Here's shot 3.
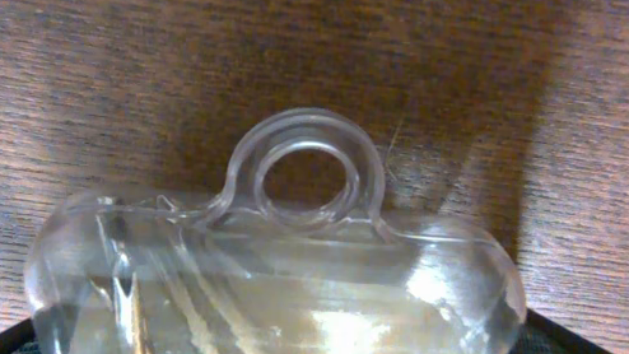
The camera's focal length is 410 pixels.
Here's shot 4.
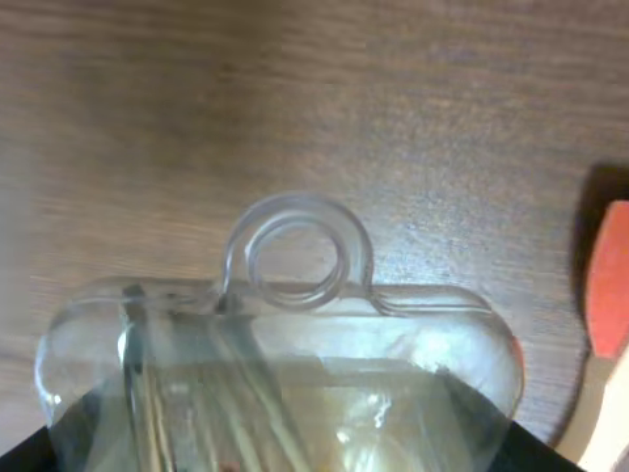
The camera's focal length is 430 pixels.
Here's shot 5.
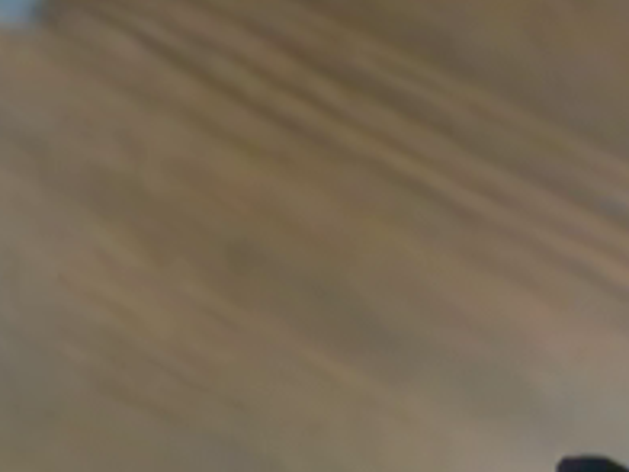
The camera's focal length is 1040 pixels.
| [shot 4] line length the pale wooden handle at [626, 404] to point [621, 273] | 7.0 cm |
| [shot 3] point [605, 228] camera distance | 8.8 cm |
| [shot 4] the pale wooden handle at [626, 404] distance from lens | 20.9 cm |
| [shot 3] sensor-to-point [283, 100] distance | 7.1 cm |
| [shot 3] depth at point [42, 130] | 7.1 cm |
